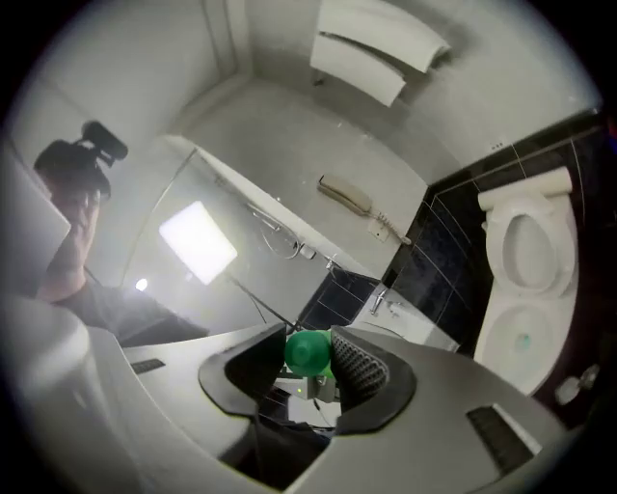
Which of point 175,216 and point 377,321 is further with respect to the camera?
point 377,321

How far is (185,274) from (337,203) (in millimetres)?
1467

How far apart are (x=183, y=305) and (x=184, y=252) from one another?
0.89m

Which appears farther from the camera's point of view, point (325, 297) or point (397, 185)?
point (325, 297)

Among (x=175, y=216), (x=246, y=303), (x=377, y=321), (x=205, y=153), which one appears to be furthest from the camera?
(x=246, y=303)

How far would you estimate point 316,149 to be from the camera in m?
0.56

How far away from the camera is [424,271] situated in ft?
1.91

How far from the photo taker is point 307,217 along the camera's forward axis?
534 millimetres

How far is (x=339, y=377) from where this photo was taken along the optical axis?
8.0cm

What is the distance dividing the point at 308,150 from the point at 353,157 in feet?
0.65

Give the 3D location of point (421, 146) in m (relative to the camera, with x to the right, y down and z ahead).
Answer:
(0.489, -0.451, 0.469)

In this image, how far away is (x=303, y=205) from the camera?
535 mm

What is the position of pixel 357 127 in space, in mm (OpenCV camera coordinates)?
(232, -603, 587)

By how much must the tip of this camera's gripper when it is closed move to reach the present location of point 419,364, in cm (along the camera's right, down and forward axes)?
(5.2, -0.5, -6.5)

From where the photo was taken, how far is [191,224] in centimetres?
66.9

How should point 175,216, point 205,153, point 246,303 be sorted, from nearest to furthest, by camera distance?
point 205,153 < point 175,216 < point 246,303

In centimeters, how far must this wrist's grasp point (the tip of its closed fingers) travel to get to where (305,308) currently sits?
124.2

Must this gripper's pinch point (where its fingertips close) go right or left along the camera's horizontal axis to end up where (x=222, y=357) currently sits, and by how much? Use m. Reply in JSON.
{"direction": "left", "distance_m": 0.030}

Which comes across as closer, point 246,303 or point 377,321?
point 377,321

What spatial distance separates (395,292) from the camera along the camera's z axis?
55.9 centimetres

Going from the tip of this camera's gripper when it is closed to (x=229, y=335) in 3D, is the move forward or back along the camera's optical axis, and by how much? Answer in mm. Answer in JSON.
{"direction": "back", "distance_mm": 35}

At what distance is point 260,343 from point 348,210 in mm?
551

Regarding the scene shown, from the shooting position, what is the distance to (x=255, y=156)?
52.5 cm

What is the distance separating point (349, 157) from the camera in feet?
1.87

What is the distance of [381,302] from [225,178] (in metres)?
1.42

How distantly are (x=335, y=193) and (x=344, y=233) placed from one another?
155 millimetres

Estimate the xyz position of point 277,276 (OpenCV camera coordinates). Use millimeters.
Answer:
(-278, 231, 1180)
